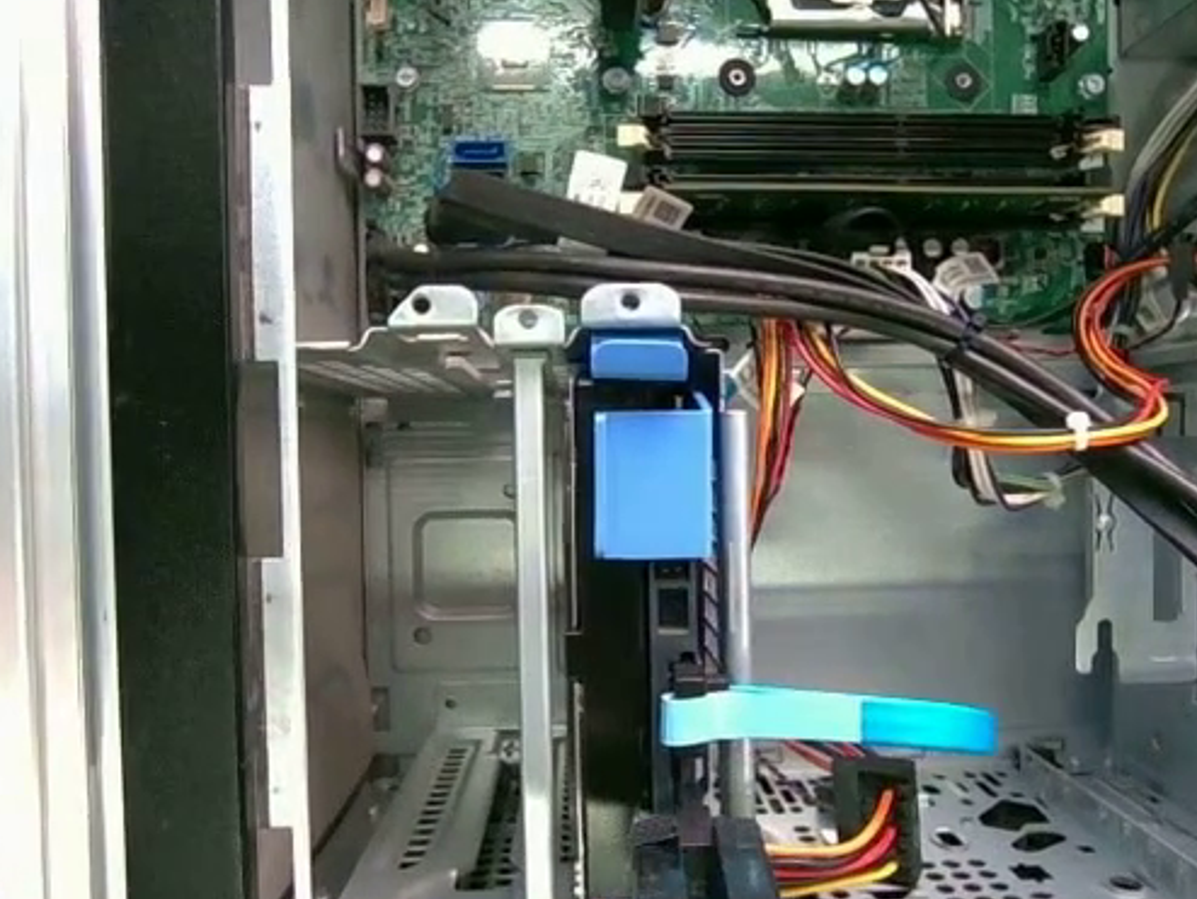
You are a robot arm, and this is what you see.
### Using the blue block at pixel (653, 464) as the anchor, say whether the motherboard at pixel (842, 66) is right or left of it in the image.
Right

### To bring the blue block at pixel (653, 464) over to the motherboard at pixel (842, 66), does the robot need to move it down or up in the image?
Up

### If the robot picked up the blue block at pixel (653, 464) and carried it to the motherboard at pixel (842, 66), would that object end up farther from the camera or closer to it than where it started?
Farther

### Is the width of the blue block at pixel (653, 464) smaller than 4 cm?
Yes

